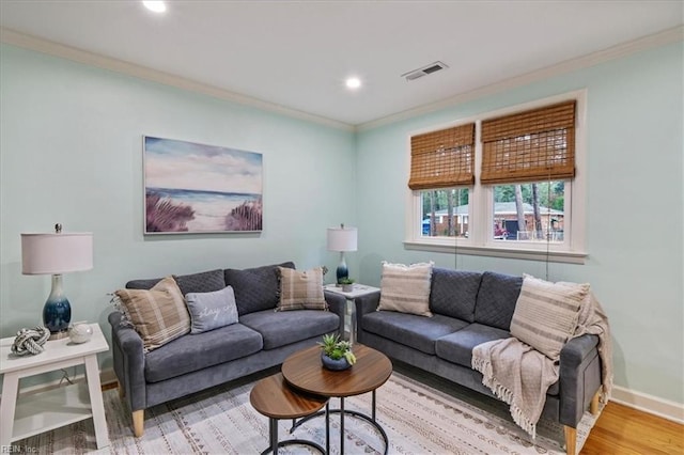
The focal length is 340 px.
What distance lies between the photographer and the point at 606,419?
2.33 m

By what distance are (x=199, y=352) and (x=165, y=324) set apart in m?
0.34

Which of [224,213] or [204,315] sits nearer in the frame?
[204,315]

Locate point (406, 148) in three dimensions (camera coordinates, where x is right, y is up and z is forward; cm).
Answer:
(76, 93, 401)

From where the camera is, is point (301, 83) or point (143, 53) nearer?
point (143, 53)

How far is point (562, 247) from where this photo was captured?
2.85 m

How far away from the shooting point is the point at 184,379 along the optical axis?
229cm

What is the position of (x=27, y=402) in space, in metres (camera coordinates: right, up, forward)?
(-1.98, -1.10, 2.13)

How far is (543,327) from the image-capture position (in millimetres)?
2248

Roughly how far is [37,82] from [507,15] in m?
3.28

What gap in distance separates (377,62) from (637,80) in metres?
1.89

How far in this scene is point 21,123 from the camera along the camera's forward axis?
241cm

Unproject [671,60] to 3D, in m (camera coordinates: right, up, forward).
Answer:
(2.25, 1.14, 2.32)

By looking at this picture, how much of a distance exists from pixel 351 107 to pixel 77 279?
9.99 ft

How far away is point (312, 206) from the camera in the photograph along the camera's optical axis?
419 cm

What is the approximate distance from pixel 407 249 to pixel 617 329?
201 centimetres

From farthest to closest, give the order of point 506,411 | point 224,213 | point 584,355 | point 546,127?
point 224,213, point 546,127, point 506,411, point 584,355

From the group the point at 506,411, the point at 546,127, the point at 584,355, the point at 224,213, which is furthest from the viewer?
the point at 224,213

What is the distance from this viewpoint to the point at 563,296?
2258 millimetres

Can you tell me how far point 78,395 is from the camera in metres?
2.21

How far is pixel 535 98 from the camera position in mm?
2955

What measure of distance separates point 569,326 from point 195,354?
8.07ft

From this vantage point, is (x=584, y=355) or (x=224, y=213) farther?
(x=224, y=213)
